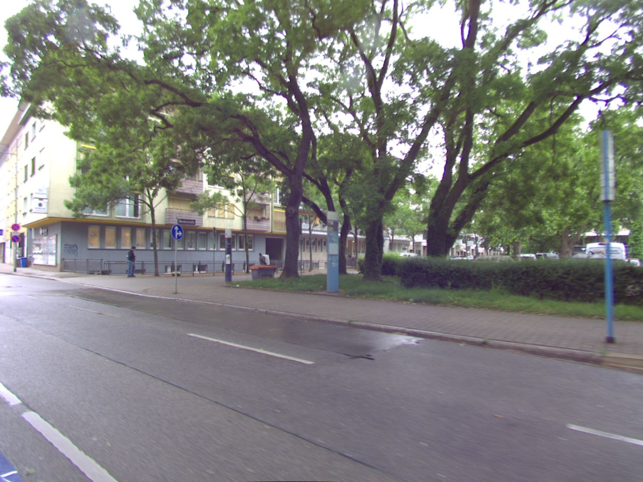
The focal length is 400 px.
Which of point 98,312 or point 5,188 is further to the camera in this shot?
point 5,188

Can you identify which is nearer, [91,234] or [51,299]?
[51,299]

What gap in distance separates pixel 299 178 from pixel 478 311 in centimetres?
1019

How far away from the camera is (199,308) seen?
11346mm

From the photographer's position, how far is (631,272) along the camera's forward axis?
11.5m

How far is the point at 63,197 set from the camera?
89.7 ft

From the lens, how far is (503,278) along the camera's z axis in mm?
12881

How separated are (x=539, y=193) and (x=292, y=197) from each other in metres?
10.8

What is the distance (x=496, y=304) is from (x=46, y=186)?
29378 mm

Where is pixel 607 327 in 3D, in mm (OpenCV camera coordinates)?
(5414, 1607, 8008)

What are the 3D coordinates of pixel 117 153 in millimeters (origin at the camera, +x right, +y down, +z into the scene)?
(-10005, -4194, 19050)

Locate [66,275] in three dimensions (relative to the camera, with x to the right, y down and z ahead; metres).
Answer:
(-16.72, 2.22, 25.16)

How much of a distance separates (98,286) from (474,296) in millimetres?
16545

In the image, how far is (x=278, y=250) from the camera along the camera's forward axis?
49.2 metres

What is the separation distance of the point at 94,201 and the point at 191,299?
12.1m

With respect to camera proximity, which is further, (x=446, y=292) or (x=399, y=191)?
(x=399, y=191)

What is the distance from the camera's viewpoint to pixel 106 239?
101ft

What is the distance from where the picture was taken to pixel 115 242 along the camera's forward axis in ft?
103

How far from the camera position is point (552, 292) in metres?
12.1

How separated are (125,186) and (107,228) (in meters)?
11.2

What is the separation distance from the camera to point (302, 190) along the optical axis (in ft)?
58.5

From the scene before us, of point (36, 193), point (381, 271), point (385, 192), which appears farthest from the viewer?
point (36, 193)

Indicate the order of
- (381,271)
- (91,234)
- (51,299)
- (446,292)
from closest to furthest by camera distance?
(446,292) < (51,299) < (381,271) < (91,234)
